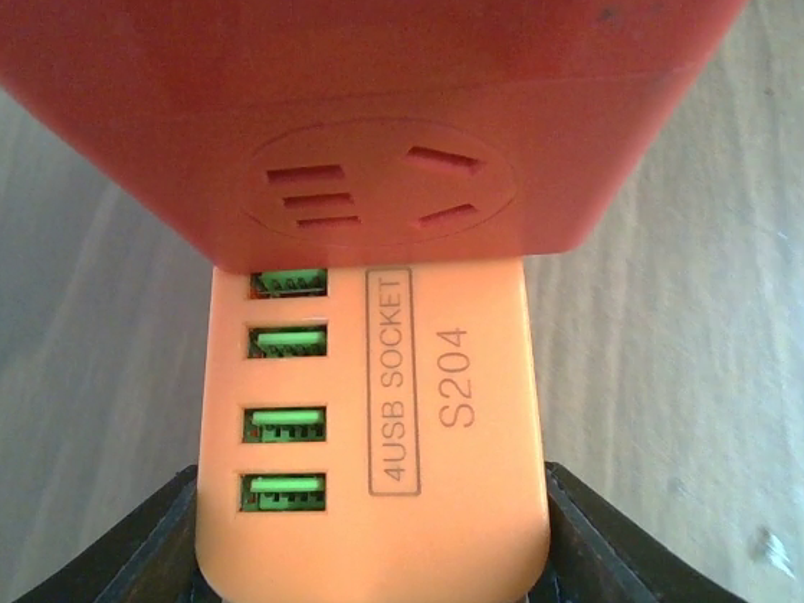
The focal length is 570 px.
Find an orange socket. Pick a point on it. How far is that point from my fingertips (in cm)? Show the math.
Where the fingertips would meet: at (376, 500), depth ≈ 9.5 cm
Orange socket: at (371, 465), depth ≈ 8.2 cm
Forward = object depth - fingertip depth = 8.2 - 9.5 = -1.3 cm
Right of the fingertips ≈ -0.1 cm
Down from the fingertips ≈ -1.0 cm
Straight-line distance = √(forward² + right² + down²) = √((-1.3)² + (-0.1)² + (-1.0)²) = 1.6 cm
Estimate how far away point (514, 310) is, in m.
0.09
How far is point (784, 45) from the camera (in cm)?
12.4
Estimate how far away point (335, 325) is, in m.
0.09
